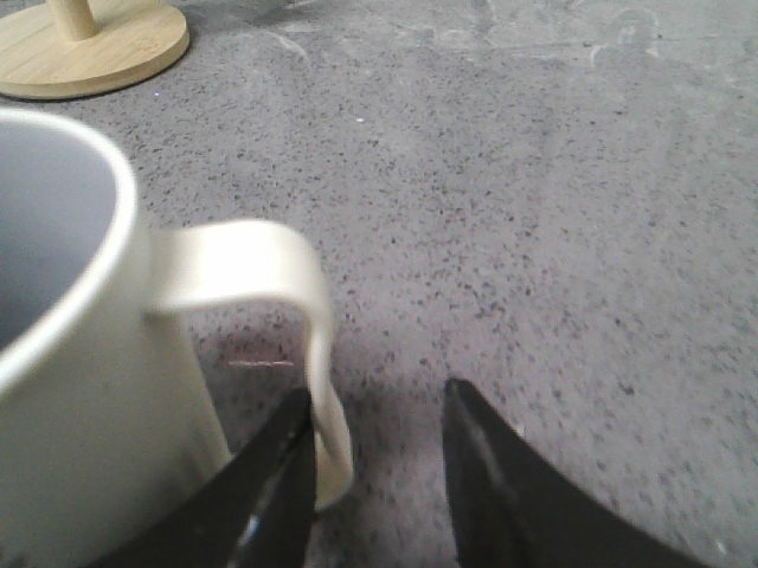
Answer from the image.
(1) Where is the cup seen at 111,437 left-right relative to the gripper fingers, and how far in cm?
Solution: 4.0 left
